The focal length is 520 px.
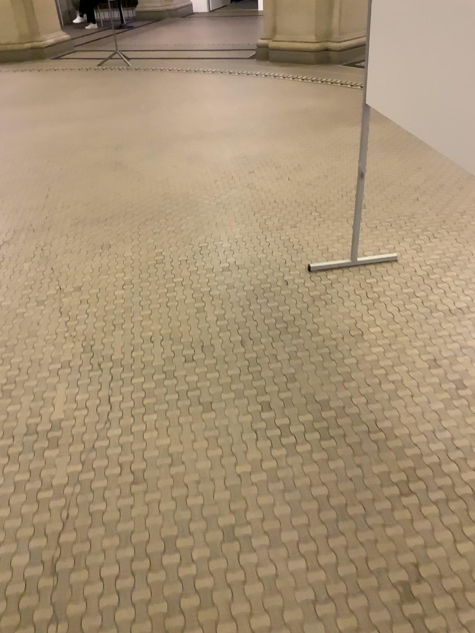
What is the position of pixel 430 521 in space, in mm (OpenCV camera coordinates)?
(518, 566, 1401)

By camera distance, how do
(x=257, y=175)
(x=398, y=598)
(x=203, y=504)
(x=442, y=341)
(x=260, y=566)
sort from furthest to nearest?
(x=257, y=175) → (x=442, y=341) → (x=203, y=504) → (x=260, y=566) → (x=398, y=598)

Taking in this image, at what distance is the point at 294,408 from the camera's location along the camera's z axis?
69.5 inches

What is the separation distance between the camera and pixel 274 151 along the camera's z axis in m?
3.93

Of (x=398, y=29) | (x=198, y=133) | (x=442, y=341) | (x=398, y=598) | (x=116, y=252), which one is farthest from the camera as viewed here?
(x=198, y=133)

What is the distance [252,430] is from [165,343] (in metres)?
0.58

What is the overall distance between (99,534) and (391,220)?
7.13 ft

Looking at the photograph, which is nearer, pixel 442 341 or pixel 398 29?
pixel 398 29

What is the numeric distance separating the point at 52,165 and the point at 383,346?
119 inches

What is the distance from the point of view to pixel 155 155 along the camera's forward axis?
13.1ft

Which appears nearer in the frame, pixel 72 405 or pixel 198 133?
pixel 72 405

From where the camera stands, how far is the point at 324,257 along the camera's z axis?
2.60 metres

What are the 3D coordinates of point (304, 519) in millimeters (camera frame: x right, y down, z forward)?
(185, 570, 1427)

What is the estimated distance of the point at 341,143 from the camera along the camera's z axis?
4.02 m

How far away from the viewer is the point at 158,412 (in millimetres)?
1786

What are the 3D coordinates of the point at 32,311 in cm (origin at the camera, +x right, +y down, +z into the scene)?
(-92, 1, 235)

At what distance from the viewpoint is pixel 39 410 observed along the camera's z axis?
1836 mm

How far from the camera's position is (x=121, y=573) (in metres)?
1.33

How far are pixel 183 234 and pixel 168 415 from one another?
4.40 ft

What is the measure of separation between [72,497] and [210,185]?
2.35m

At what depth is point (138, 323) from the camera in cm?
221

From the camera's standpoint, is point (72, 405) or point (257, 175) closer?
point (72, 405)

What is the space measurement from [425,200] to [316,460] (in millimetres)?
2003
